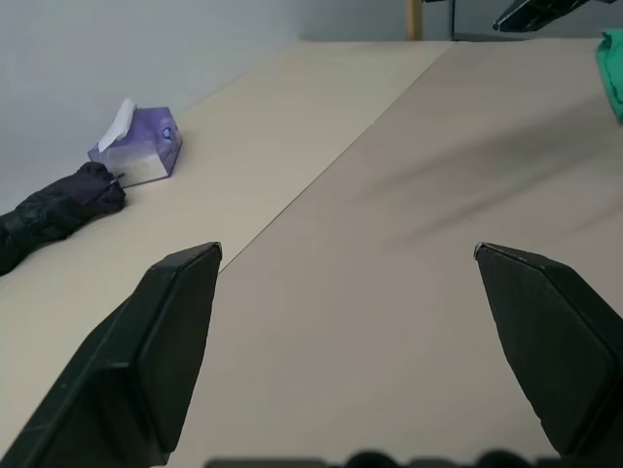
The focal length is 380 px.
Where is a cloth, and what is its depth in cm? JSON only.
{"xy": [56, 210], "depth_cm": 44.6}
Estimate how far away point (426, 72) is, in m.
0.640
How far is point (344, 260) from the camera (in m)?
0.330
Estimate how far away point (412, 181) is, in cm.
39.9
